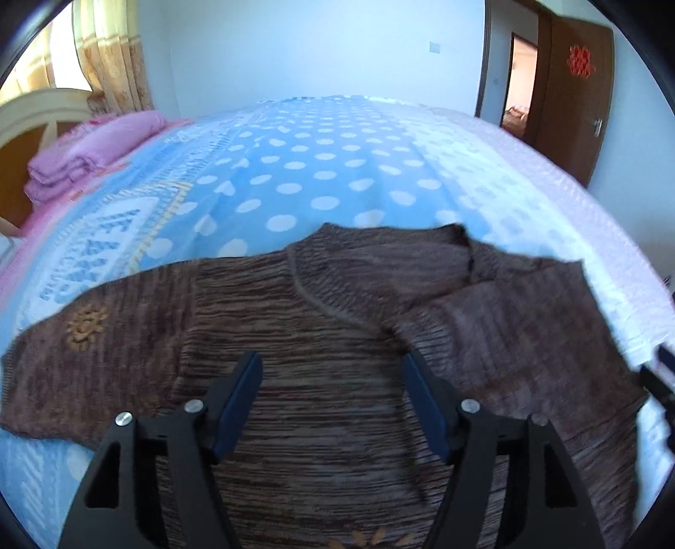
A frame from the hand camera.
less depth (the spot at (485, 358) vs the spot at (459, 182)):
spot at (485, 358)
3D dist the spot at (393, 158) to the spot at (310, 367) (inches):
13.2
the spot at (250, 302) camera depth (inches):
7.0
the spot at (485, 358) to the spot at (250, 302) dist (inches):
6.5
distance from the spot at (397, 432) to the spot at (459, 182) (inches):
12.7
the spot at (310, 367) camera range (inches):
5.7
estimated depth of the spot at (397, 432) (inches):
4.6
